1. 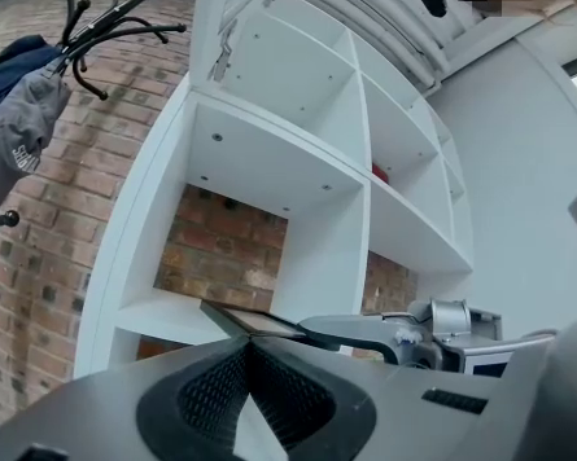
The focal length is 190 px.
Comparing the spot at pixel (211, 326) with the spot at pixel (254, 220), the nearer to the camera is the spot at pixel (211, 326).
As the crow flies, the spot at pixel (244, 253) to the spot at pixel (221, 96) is 39cm.
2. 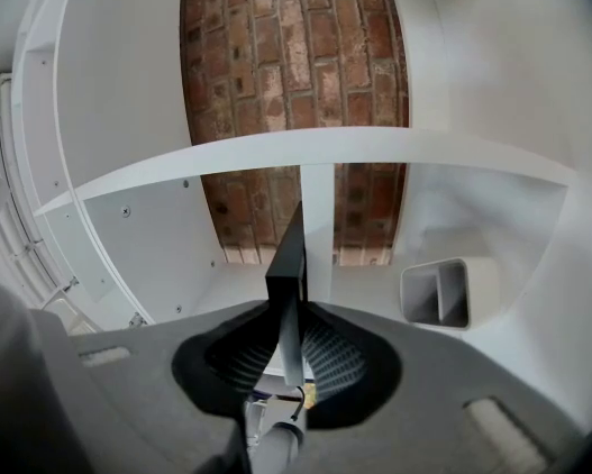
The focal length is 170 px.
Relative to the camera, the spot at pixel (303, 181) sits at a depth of 8cm.
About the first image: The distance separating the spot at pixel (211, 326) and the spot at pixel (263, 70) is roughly 61cm.
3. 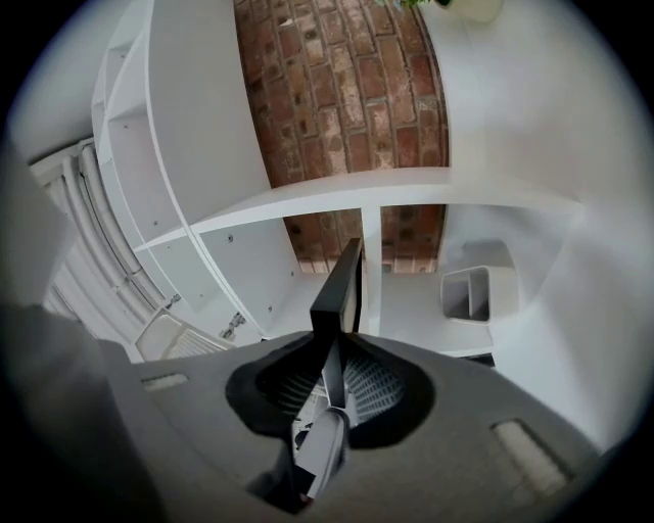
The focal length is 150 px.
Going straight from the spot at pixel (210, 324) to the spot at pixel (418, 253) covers 72cm.
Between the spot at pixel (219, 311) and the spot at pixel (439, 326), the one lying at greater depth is the spot at pixel (219, 311).
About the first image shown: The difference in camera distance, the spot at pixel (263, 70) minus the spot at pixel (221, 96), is 24cm.
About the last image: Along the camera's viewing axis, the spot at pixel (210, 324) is 40cm out.
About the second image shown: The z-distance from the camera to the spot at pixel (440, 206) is 26cm.
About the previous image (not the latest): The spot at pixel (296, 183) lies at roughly 40cm from the camera.
